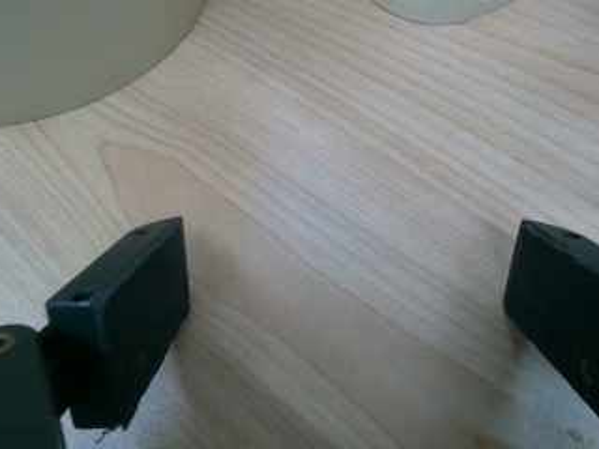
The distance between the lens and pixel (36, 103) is 13 centimetres.
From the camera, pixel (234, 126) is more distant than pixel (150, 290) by 6 centimetres.
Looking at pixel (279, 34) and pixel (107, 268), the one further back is pixel (279, 34).
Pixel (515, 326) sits 10 centimetres from the camera.
